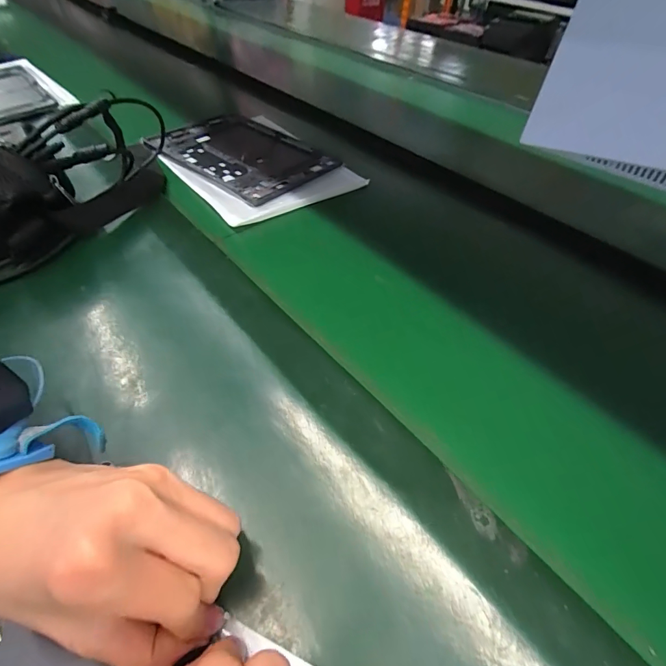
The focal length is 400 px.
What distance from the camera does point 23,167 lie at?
0.36 meters

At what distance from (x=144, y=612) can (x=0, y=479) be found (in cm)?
10.0

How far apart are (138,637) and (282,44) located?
132.6 centimetres

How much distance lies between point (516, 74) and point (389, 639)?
1.02 meters

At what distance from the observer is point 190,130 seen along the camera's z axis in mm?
596

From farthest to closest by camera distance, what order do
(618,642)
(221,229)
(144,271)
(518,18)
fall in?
(518,18) → (221,229) → (144,271) → (618,642)

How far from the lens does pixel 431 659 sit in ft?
0.66

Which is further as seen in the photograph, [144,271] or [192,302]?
[144,271]

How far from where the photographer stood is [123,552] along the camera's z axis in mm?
159

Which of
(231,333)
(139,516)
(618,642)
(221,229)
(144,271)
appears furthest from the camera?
(221,229)

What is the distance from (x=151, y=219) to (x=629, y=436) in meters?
0.49

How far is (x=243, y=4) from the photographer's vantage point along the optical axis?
1463 millimetres

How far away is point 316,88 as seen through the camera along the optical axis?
1020 millimetres

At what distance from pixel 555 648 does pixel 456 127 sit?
69.4 centimetres

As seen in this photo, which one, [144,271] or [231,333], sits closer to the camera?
[231,333]

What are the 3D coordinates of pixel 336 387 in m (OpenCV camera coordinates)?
(0.003, 0.041, 0.303)

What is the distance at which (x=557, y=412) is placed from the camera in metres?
0.35

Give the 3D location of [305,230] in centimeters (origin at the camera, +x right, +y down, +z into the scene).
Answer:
(-3.1, -11.7, 45.6)

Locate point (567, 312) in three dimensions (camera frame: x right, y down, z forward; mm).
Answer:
(283, -25, 485)

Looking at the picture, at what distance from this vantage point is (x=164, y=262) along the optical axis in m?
0.41

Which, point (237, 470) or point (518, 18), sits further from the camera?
point (518, 18)

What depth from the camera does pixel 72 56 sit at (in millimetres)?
1119

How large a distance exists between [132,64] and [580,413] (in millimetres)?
1380
